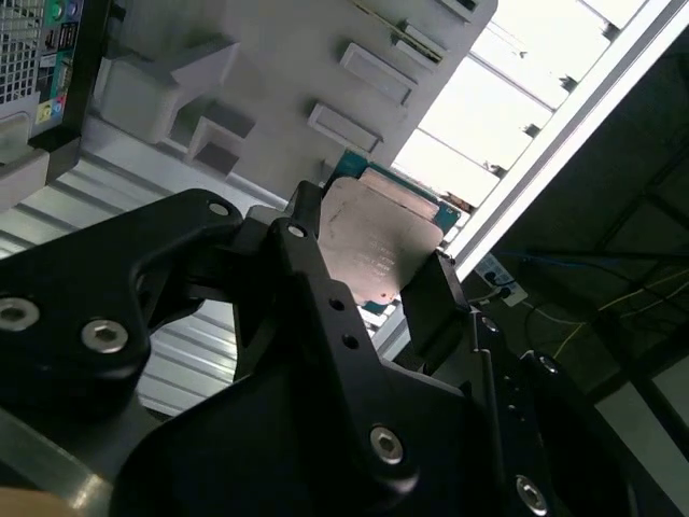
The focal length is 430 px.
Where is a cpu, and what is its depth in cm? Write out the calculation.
Position in the image: (377, 242)
Opposite edges: (324, 194), (417, 270)
Size in pixels = √((417 - 324)² + (270 - 194)²) = 120 px
Real size ≈ 4.4 cm
Depth = focal length × real size / size in pixels = 430 × 4.4 / 120 = 15.8 cm
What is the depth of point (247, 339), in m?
0.104
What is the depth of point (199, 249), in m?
0.101
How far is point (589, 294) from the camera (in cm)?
139.8
